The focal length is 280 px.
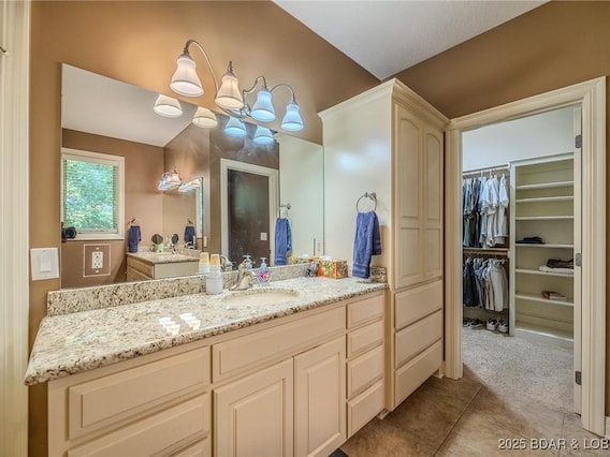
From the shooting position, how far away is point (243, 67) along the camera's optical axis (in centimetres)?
182

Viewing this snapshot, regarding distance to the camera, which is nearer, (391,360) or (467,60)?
(391,360)

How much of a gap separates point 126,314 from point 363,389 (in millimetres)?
1335

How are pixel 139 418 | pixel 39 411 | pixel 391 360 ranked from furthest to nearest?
1. pixel 391 360
2. pixel 39 411
3. pixel 139 418

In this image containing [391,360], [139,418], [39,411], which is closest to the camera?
[139,418]

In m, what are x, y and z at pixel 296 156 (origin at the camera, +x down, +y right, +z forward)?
(-0.56, -0.06, 2.16)

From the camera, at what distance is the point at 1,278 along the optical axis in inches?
42.1

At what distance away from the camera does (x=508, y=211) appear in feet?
11.3

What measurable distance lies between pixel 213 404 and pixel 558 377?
116 inches

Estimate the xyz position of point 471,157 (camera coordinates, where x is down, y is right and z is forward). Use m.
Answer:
(-0.99, 2.31, 3.87)

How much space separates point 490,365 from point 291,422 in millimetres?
2277

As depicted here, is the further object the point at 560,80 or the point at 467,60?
the point at 467,60

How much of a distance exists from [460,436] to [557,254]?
2793 mm

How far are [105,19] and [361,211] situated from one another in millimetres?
1741

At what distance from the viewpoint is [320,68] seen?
2.31 m

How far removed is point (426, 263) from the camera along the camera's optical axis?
218 centimetres

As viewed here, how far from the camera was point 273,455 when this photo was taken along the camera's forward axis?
3.94ft

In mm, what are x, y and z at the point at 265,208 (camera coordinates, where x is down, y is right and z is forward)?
(-143, -281, 2035)

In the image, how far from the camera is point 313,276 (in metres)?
2.12

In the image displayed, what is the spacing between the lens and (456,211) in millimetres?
2389

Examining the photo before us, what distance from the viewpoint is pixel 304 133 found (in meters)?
2.19

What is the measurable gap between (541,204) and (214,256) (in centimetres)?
395
